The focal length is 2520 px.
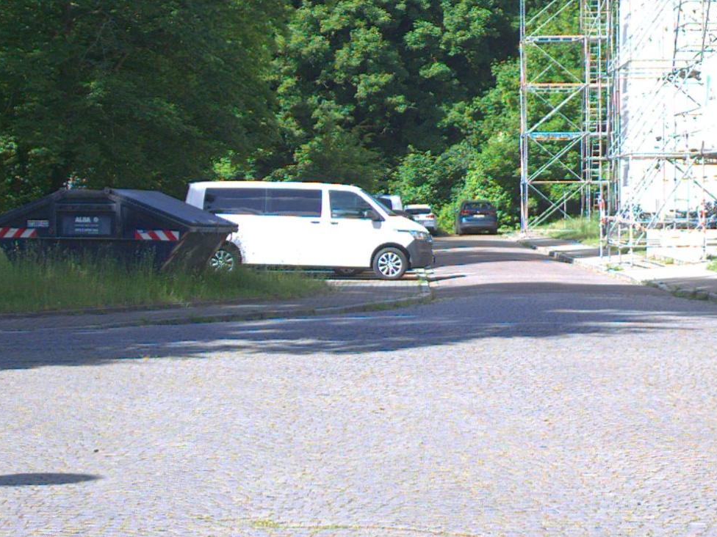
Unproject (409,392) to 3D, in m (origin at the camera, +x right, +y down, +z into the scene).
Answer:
(0.37, 0.90, 18.28)

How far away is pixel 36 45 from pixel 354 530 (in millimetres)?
55563

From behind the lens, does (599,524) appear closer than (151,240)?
Yes

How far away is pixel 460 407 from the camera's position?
56.6 ft

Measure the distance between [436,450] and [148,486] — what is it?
86.1 inches

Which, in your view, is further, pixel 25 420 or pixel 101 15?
pixel 101 15

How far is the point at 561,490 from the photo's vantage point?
12455mm

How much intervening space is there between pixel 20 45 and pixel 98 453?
51.8 meters

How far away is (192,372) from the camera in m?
20.8

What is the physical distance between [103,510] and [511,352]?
10.8 meters

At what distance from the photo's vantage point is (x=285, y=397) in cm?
1816

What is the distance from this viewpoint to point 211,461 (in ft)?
45.9

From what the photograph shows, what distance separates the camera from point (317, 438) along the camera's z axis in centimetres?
1525

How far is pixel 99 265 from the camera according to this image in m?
36.5

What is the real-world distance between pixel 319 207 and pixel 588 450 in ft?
120

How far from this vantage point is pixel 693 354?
72.6 feet

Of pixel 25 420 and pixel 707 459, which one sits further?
pixel 25 420

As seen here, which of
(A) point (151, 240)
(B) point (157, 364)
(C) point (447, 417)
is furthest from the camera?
(A) point (151, 240)

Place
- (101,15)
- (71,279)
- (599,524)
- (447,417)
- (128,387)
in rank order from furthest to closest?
(101,15) → (71,279) → (128,387) → (447,417) → (599,524)

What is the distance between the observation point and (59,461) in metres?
14.2

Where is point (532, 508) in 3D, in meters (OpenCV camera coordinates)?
(0.81, 1.12, 11.73)

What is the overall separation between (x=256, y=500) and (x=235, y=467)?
151cm

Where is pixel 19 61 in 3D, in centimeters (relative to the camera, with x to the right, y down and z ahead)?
(-916, -558, 6826)
